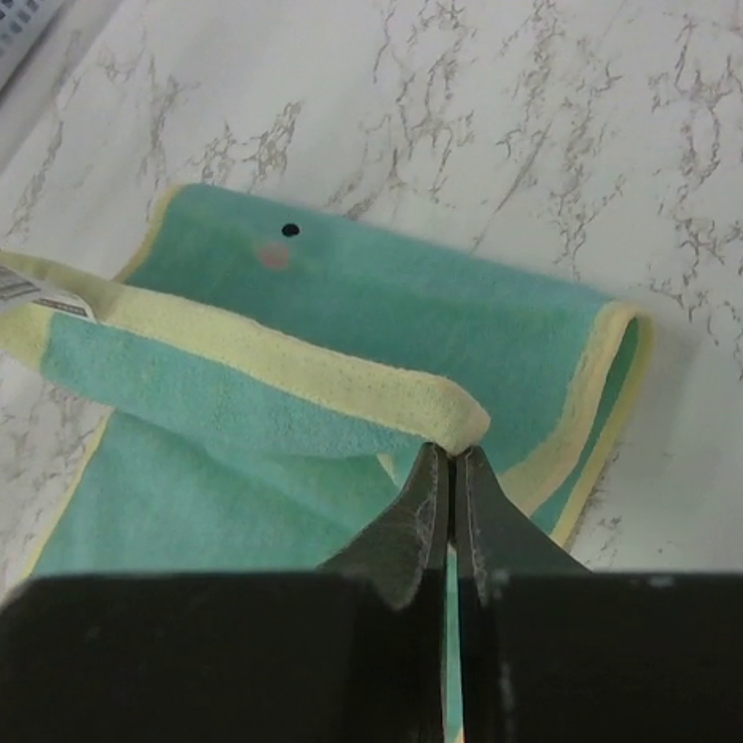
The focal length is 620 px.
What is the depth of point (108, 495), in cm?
31.8
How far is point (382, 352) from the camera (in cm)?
28.2
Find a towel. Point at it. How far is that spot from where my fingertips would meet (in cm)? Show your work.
Where the fingertips would meet: at (455, 464), depth ≈ 14.9 cm
Towel: at (277, 350), depth ≈ 18.1 cm
Forward = object depth - fingertip depth = 18.1 - 14.9 = 3.2 cm
Right of the fingertips ≈ -5.2 cm
Down from the fingertips ≈ -2.8 cm
Straight-line distance = sqrt(forward^2 + right^2 + down^2) = sqrt(3.2^2 + (-5.2)^2 + (-2.8)^2) = 6.7 cm
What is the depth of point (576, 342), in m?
0.254
